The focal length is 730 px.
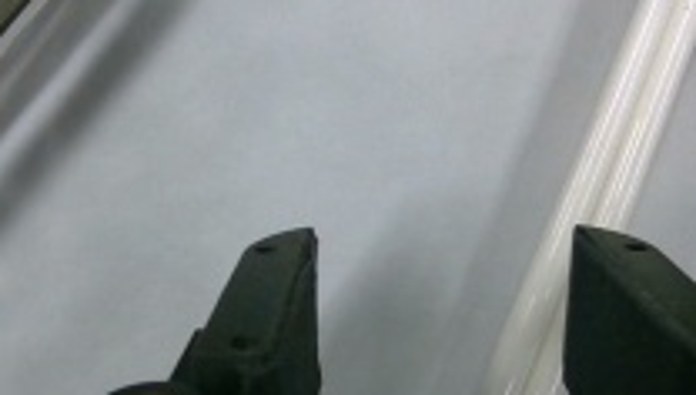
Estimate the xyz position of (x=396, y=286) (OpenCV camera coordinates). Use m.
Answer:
(0.009, 0.016, 0.131)

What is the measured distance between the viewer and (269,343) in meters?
0.073

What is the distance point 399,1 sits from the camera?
0.139 metres

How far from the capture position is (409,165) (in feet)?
0.440

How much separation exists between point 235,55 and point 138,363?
2.33 inches

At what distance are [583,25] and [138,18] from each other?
8.4 centimetres

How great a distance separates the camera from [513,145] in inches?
5.26

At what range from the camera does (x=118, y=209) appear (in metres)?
0.135

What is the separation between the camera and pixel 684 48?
13.3 centimetres

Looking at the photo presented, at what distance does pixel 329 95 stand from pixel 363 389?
0.054 m

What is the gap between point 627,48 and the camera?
0.444 ft

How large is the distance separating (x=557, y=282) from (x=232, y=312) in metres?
0.071

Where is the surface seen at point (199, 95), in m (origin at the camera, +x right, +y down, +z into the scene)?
(-0.027, -0.019, 0.138)

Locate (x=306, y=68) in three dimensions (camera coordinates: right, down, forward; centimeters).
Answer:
(-0.8, -2.4, 13.8)

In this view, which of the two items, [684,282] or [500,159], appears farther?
[500,159]

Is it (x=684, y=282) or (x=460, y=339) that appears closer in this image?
(x=684, y=282)

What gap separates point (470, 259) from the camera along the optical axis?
131 millimetres

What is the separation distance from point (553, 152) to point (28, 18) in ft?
0.331

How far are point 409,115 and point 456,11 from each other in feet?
0.072

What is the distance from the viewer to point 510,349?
5.05 inches

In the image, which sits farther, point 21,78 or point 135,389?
point 21,78
